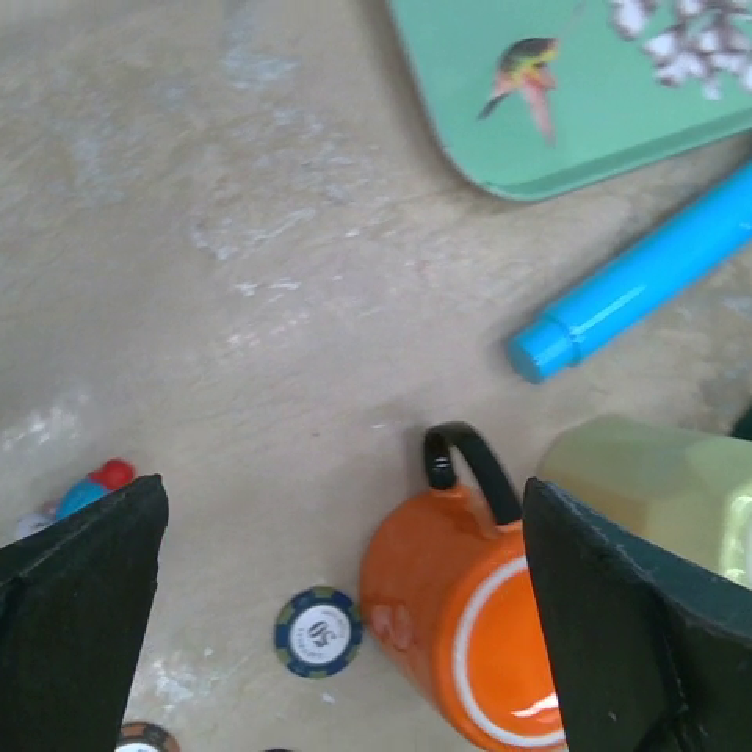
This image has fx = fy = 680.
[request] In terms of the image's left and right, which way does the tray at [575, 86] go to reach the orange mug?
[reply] Left
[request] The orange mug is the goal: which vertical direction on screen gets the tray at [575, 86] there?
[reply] Down
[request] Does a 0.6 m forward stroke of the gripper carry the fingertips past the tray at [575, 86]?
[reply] Yes
